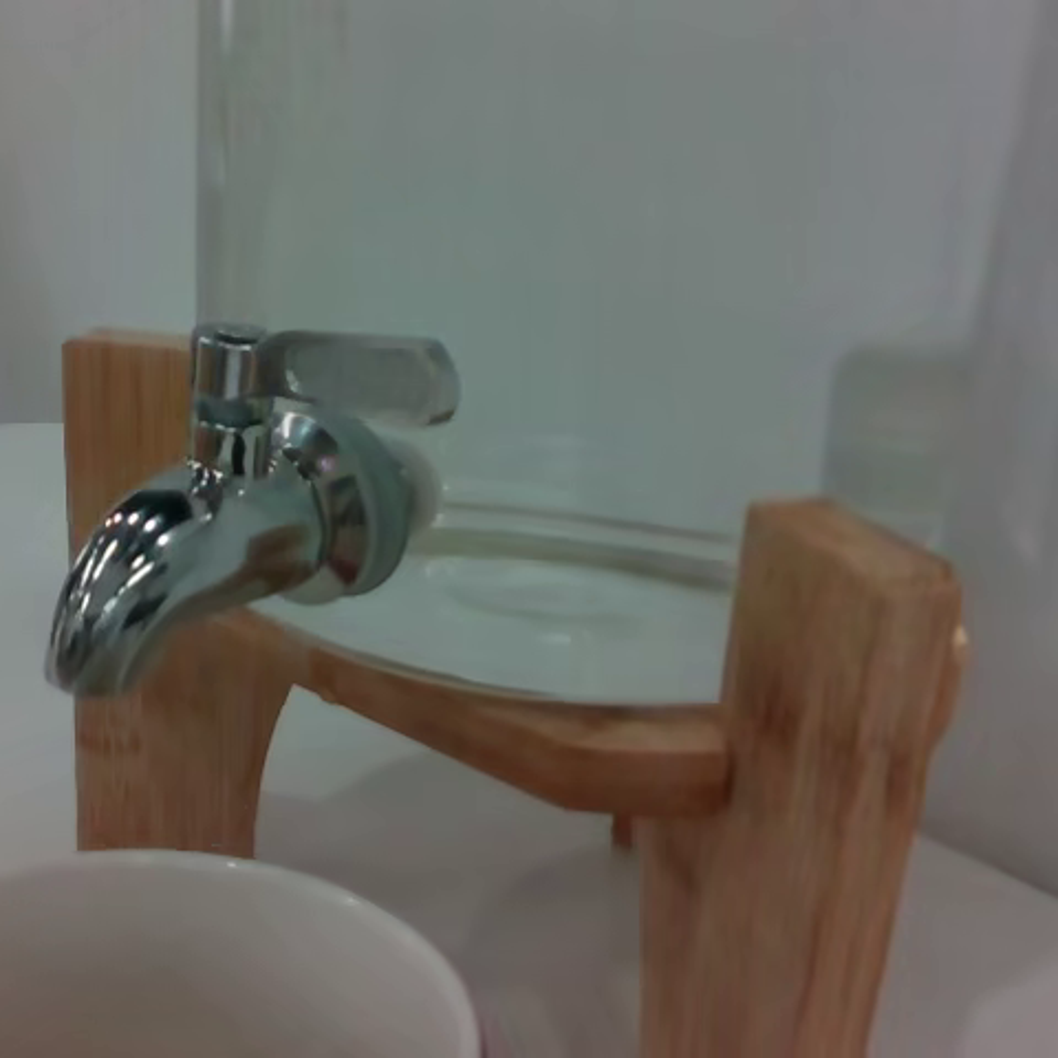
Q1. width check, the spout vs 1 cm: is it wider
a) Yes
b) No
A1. a) Yes

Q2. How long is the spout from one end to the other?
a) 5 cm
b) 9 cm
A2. a) 5 cm

